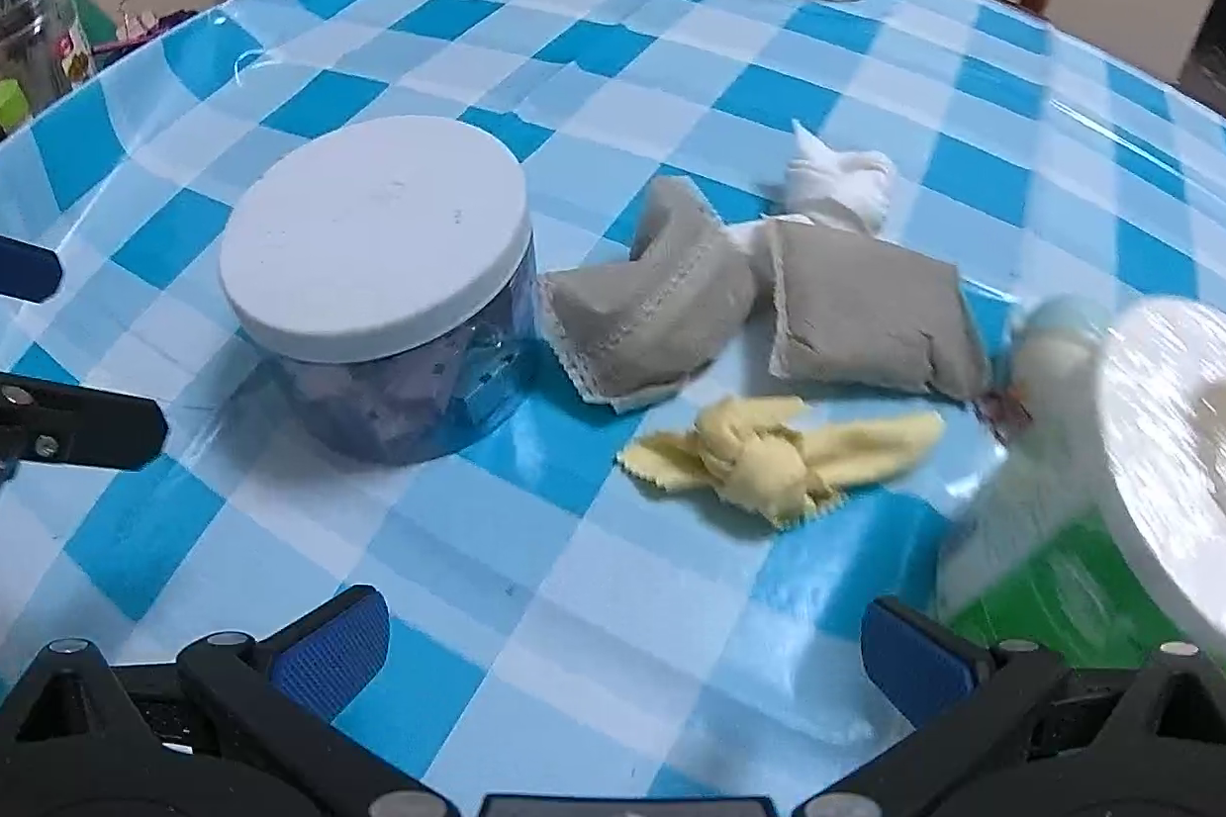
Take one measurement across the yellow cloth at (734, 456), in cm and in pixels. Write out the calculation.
Physical span ~ 8.6 cm
Opposite edges: (630, 444), (897, 475)
Apparent span = sqrt((897 - 630)**2 + (475 - 444)**2) = 269 px
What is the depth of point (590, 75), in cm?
35.1
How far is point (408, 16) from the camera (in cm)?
39.5
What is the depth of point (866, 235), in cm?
25.9
